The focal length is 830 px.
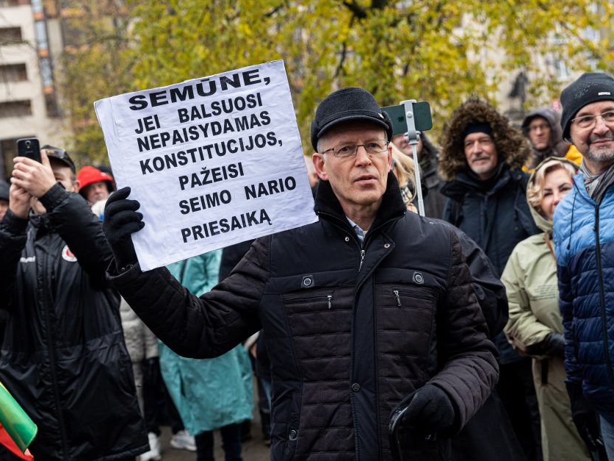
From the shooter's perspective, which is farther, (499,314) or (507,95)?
(507,95)

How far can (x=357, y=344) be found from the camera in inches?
110

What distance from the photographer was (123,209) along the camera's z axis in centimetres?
285

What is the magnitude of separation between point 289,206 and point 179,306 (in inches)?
22.3

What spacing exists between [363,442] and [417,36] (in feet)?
29.1

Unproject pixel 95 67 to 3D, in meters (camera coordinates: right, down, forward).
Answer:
(-5.76, -4.45, 22.76)

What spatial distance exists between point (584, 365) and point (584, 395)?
0.24m

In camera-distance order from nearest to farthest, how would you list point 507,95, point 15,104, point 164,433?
point 164,433
point 507,95
point 15,104

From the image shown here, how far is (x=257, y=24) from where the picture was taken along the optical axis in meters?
11.4

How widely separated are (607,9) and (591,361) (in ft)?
29.2

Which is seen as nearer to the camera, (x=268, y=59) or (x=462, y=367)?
(x=462, y=367)

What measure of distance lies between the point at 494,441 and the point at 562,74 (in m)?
29.0

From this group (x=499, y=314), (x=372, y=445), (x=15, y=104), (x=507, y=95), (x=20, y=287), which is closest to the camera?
(x=372, y=445)

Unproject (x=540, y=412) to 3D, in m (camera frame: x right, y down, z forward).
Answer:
(1.37, 1.06, 4.86)

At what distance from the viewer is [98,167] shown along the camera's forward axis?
30.3ft

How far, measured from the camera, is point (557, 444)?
475 cm

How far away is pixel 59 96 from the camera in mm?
47145

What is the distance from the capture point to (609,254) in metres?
3.73

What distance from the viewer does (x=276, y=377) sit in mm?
2945

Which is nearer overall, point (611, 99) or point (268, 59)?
point (611, 99)

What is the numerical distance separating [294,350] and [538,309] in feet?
7.98

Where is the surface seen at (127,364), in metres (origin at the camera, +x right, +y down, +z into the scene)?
(-0.97, 0.72, 4.48)

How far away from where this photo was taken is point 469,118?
5908 millimetres
